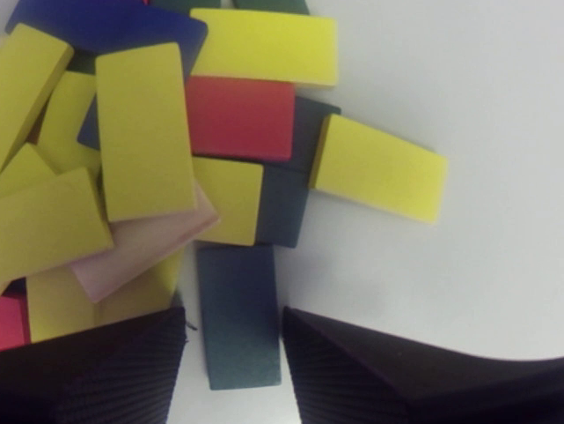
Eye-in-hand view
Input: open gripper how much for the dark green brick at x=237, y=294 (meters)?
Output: approx. 0.023 meters
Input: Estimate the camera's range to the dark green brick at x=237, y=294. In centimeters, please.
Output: approx. 11.1 centimeters
